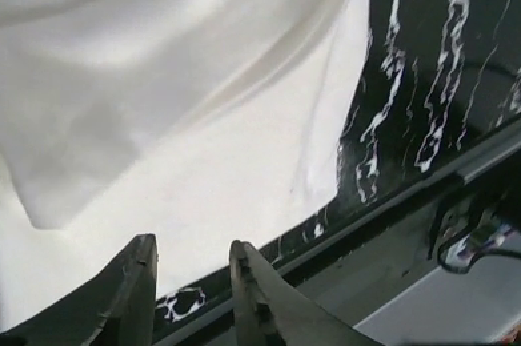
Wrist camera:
Query: Still short of the white cloth at column 87, row 52 after the jaws advance 80 mm straight ahead? Write 1 for yes and 0 for no.
Result: 0
Query: Which way must you shift to be aligned with the white cloth at column 87, row 52: left or right? Tell me briefly.
Result: My answer: left.
